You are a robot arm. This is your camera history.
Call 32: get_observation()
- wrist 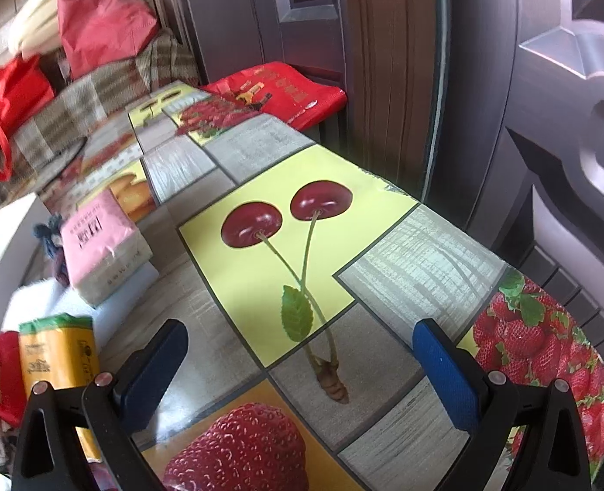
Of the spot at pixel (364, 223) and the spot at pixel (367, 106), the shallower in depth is the spot at pixel (364, 223).
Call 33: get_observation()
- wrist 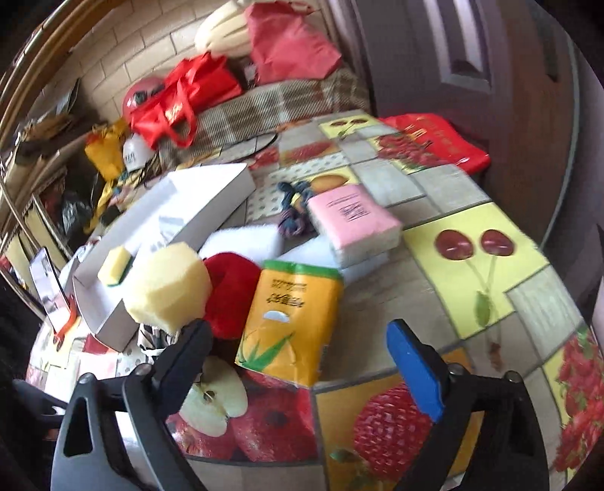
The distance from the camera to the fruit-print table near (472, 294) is 0.131 meters.
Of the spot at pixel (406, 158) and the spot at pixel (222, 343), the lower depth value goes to the spot at pixel (222, 343).
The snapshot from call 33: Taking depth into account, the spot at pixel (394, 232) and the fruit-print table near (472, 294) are 0.076 meters apart.
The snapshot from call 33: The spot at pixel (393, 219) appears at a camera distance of 0.150 meters.
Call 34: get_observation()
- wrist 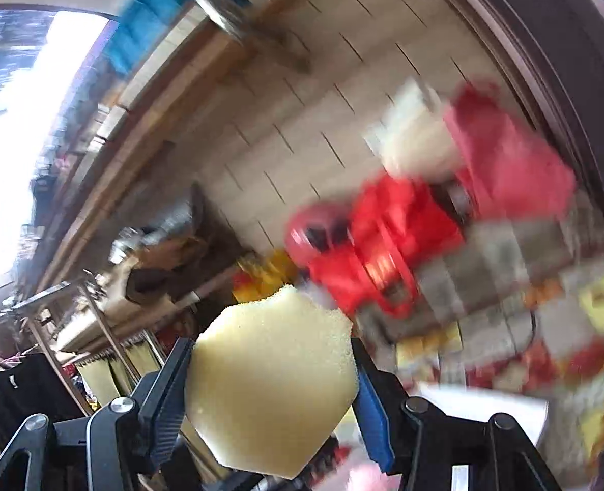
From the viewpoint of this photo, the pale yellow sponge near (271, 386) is 0.098 meters away.
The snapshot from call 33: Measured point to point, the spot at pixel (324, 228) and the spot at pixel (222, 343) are 0.117 meters apart.
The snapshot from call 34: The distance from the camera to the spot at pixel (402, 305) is 0.744 meters.
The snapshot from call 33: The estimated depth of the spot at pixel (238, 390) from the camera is 0.135 meters.
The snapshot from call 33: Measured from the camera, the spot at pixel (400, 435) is 0.090 meters away.
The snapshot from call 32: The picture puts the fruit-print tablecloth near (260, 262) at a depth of 0.144 meters.
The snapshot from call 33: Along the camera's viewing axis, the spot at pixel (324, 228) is 0.164 meters out.
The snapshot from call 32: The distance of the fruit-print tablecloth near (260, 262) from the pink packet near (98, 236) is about 0.092 meters.
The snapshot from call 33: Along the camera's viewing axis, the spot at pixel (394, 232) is 0.150 meters out.
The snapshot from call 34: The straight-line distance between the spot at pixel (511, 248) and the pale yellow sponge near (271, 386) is 0.708 meters.
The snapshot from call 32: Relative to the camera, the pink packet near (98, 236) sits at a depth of 0.114 meters.
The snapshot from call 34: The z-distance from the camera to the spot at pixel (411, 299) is 0.707 meters.
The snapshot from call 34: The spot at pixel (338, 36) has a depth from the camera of 0.912 meters.
